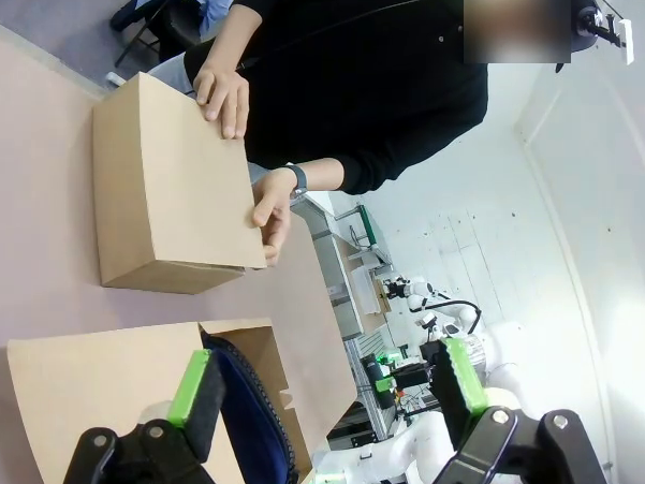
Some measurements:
[request] Depth estimate for the surface at (412, 47), please.
[reply] about 0.62 m
[request] please estimate depth for the surface at (162, 291)
[reply] about 0.46 m
[request] So how far away from us is the surface at (611, 101) in this picture?
[reply] about 1.87 m
[request] I want to know how far the surface at (603, 392) is from the surface at (611, 101).
[reply] about 2.39 m
[request] depth from camera for the surface at (603, 392)
[reply] about 2.58 m
[request] which one closer to camera, the surface at (207, 411) or the surface at (479, 142)?
[reply] the surface at (207, 411)
[request] How far from the camera would you say the surface at (346, 246) is?
[reply] about 2.21 m
